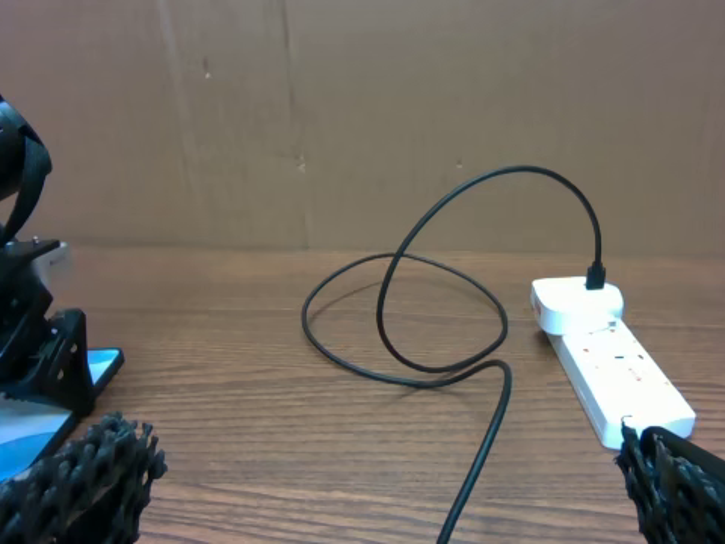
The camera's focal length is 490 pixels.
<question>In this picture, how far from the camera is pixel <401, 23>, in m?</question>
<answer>around 0.518 m</answer>
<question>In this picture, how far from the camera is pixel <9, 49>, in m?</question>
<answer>around 0.608 m</answer>
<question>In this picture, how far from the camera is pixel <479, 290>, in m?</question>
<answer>around 0.521 m</answer>
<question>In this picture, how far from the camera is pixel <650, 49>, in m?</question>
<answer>around 0.486 m</answer>
